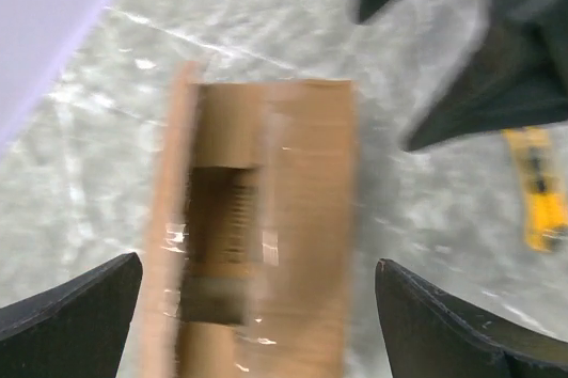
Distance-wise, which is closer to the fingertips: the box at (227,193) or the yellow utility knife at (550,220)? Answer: the box
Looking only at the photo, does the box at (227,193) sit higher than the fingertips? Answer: yes
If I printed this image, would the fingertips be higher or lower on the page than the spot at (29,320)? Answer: higher
